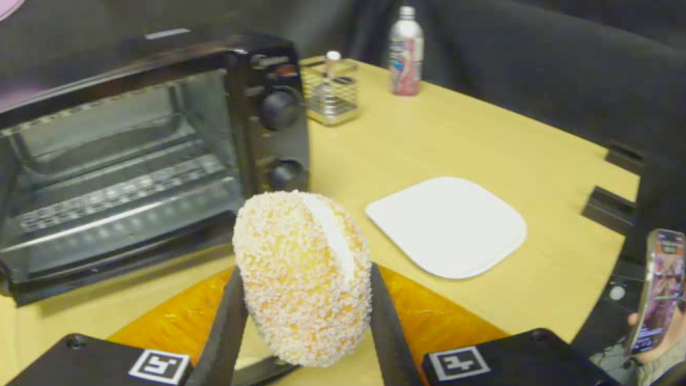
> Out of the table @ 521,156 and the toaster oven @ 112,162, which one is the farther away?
Depth comparison of the table @ 521,156 and the toaster oven @ 112,162: the farther is the table.
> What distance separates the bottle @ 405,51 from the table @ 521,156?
Taking depth into account, the bottle @ 405,51 and the table @ 521,156 are 12.9 in apart.
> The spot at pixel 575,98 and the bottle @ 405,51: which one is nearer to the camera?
Comparing how far the spot at pixel 575,98 and the bottle @ 405,51 are from the camera, the nearer is the bottle @ 405,51.
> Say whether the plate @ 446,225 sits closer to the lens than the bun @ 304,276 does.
no
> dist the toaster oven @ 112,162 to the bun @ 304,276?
Measured in 3D, the distance from the toaster oven @ 112,162 to the bun @ 304,276 is 14.7 in.
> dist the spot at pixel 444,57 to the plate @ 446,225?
The distance of the spot at pixel 444,57 from the plate @ 446,225 is about 34.1 in.
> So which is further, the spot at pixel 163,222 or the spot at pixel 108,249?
Of the spot at pixel 163,222 and the spot at pixel 108,249, the camera is farther from the spot at pixel 163,222.
